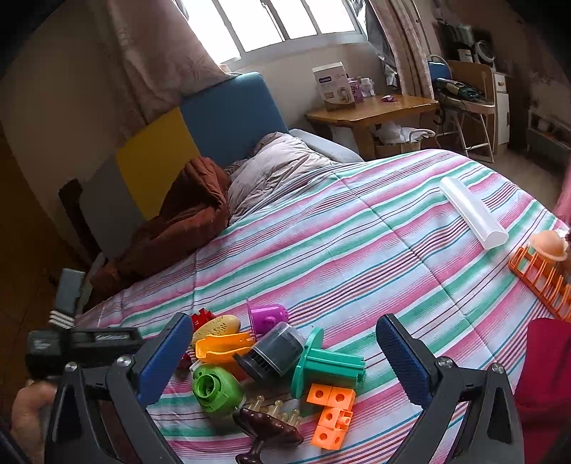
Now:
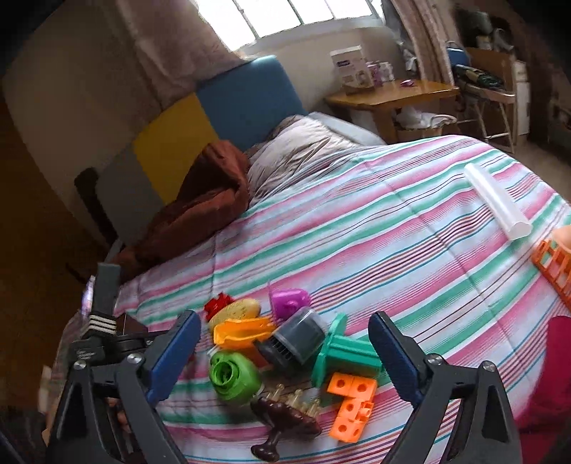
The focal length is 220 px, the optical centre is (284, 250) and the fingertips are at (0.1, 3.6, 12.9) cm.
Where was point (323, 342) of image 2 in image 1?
[300, 355]
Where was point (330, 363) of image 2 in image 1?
[308, 375]
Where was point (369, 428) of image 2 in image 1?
[350, 435]
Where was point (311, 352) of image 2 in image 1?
[289, 365]
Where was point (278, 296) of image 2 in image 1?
[256, 311]
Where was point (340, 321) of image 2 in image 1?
[316, 334]
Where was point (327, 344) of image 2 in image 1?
[304, 357]
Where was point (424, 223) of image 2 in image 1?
[399, 237]
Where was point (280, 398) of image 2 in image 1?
[261, 409]
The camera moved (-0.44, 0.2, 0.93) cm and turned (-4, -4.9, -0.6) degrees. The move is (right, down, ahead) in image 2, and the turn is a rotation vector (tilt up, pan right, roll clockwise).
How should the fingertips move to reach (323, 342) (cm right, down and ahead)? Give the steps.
Match in image 1: (300, 355)
Lens distortion: small
Corrected for the turn = (300, 355) rotated by (4, 4.9, 0.6) degrees = (317, 338)
Parallax in x = 317 - 323 = -6 px, too small to triangulate
Depth by eye ≈ 19.4 cm
Right of the camera ≈ 3.7 cm
Down from the camera ≈ 8.7 cm
From the fingertips = (right, down, depth) - fingertips = (3.7, 8.7, 19.4) - (0.1, 3.6, 12.9) = (3.6, 5.1, 6.5) cm
Between the fingers? no
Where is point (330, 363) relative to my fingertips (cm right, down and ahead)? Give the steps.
Match in image 1: (308, 375)
Lens distortion: too large to triangulate
Depth by eye ≈ 16.9 cm
Right of the camera ≈ 4.0 cm
Down from the camera ≈ 9.8 cm
From the fingertips = (right, down, depth) - fingertips = (4.0, 9.8, 16.9) - (0.1, 3.6, 12.9) = (3.9, 6.2, 4.0) cm
Between the fingers? no
